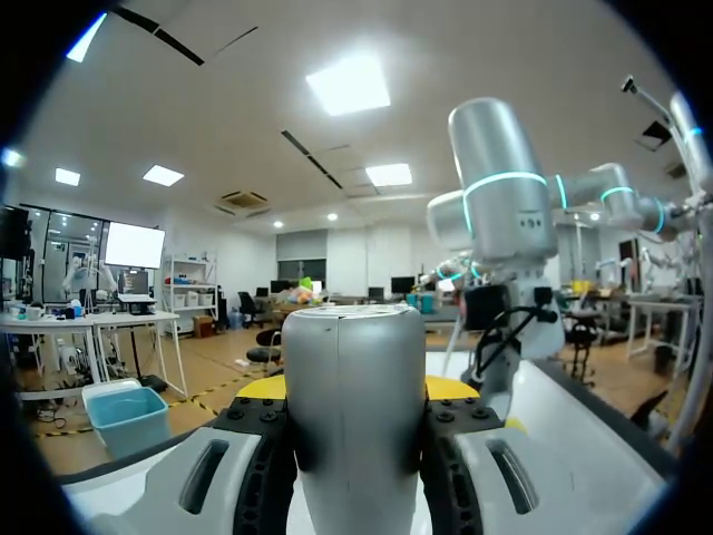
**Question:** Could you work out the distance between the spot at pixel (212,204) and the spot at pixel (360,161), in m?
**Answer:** 3.04 m

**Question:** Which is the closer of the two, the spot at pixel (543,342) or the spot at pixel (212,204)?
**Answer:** The spot at pixel (543,342)

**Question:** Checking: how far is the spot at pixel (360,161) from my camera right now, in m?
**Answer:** 2.88 m

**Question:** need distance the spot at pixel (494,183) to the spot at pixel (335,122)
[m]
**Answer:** 2.42 m

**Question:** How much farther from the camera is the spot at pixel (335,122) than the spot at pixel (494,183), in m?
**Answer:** 1.86 m

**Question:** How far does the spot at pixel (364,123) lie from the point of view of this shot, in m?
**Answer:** 2.09 m

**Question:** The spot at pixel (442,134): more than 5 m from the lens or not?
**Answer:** No

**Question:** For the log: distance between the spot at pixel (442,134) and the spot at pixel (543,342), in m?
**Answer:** 2.72 m

